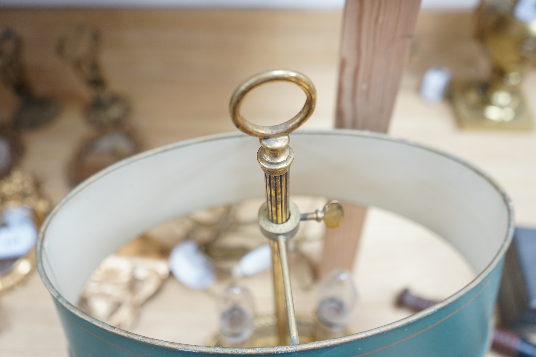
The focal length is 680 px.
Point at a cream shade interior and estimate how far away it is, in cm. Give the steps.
Position in the image: (241, 178)
Edges: (54, 210), (489, 181)
Apparent span = √((489 - 54)² + (210 - 181)²) = 436 px
True span ≈ 35.5 cm
Depth = focal length · true span / apparent span = 680 · 35.5 / 436 = 55.4 cm
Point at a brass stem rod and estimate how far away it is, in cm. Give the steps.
Position in the image: (288, 291)
Edges: (280, 235), (295, 343)
Apparent span = √((295 - 280)² + (343 - 235)²) = 109 px
True span ≈ 7.6 cm
Depth = focal length · true span / apparent span = 680 · 7.6 / 109 = 47.4 cm
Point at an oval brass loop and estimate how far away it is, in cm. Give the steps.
Position in the image: (264, 80)
Edges: (231, 118), (314, 89)
Apparent span = √((314 - 231)² + (118 - 89)²) = 88 px
True span ≈ 5.6 cm
Depth = focal length · true span / apparent span = 680 · 5.6 / 88 = 43.3 cm
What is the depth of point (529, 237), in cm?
81.4
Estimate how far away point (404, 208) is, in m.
0.60
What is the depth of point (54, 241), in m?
0.50
